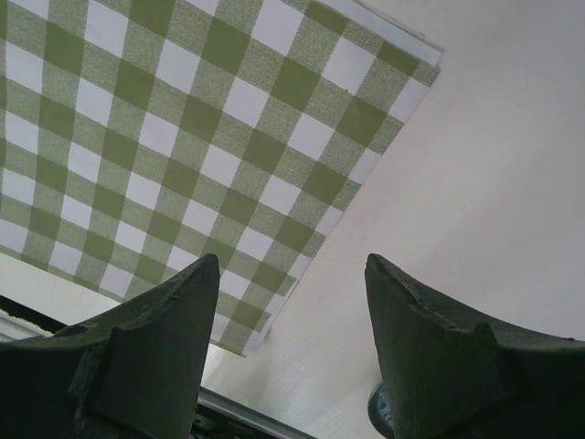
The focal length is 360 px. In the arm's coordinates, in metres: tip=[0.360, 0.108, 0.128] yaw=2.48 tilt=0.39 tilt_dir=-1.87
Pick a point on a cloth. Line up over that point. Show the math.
Cloth: pixel (177, 132)
Where the gripper would land: (315, 158)
Error right in the image ≈ -0.097 m
Error up in the image ≈ 0.016 m
Image right, in the arm's axes = (cos(yaw), sin(yaw)) = (cos(2.48), sin(2.48)) = (-0.789, 0.614)
Image up, in the arm's axes = (-sin(yaw), cos(yaw)) = (-0.614, -0.789)
Move = error right × image right + error up × image up = -0.097 × (-0.789, 0.614) + 0.016 × (-0.614, -0.789) = (0.067, -0.072) m
Target = tip + move = (0.360, 0.108) + (0.067, -0.072) = (0.427, 0.036) m
Length of the move = √(0.067² + (-0.072)²) = 0.098 m
Lined up to begin with (within 0.02 m)? 0.098 ≥ 0.02, so no
